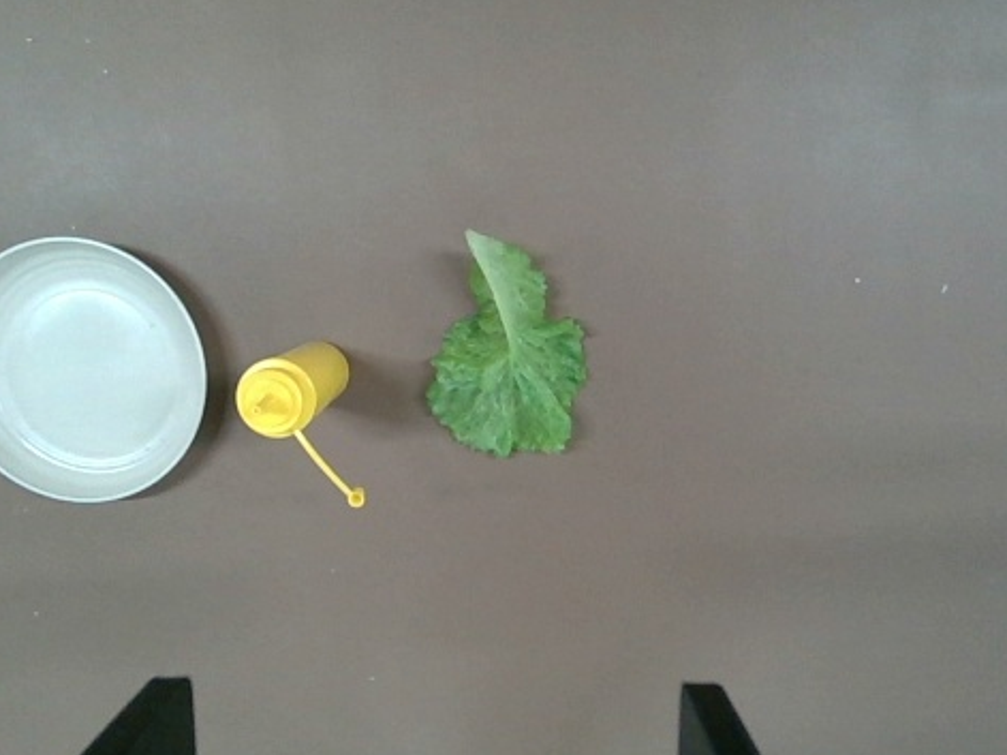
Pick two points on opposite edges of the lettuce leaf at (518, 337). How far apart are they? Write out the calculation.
Real span ≈ 14.4 cm
Edge pixels: (488, 452), (537, 266)
Span in pixels = √((537 − 488)² + (452 − 266)²) = 192 px
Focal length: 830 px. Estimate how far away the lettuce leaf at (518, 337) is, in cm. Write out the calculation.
Distance from the camera = focal length × real span / span in pixels = 830 × 14.4 / 192 = 62.2 cm
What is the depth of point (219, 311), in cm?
62.5
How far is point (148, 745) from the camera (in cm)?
13.0
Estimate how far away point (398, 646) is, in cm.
66.9
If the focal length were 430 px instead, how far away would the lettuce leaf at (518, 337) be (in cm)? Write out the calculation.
Distance from the camera = focal length × real span / span in pixels = 430 × 14.4 / 192 = 32.2 cm
